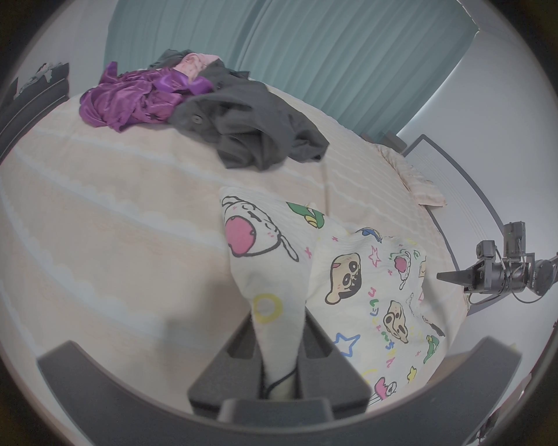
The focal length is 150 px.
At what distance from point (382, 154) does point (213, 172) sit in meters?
1.35

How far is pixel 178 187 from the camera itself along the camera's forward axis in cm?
13.4

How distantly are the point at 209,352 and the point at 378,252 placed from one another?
6.62 inches

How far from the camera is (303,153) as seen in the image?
268 mm

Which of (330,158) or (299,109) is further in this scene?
(299,109)

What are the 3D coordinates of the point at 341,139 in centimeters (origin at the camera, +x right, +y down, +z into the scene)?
(28.3, -37.8, 59.8)

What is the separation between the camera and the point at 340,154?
43.4 centimetres

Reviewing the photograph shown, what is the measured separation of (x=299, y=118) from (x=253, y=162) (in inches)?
6.10

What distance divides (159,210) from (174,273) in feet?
0.20

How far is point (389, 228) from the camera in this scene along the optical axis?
0.30 meters

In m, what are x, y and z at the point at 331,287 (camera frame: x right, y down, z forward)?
(0.037, 0.045, 0.096)

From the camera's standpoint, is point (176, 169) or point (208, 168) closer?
point (176, 169)

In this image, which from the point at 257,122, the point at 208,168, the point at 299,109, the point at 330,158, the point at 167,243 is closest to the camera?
the point at 167,243

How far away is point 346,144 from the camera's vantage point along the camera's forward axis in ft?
1.94

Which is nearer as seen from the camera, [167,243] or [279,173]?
[167,243]

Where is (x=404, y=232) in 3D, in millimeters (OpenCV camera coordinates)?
(358, 25, 349)

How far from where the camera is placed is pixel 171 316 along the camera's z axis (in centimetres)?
7.8

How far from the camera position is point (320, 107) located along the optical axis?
1.16 m

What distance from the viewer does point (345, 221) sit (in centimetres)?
22.5

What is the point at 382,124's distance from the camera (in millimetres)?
1263

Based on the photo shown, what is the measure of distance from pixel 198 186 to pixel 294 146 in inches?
7.62

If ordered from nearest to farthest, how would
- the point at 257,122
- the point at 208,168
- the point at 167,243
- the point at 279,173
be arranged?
the point at 167,243 → the point at 257,122 → the point at 208,168 → the point at 279,173

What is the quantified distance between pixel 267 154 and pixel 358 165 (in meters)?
0.42
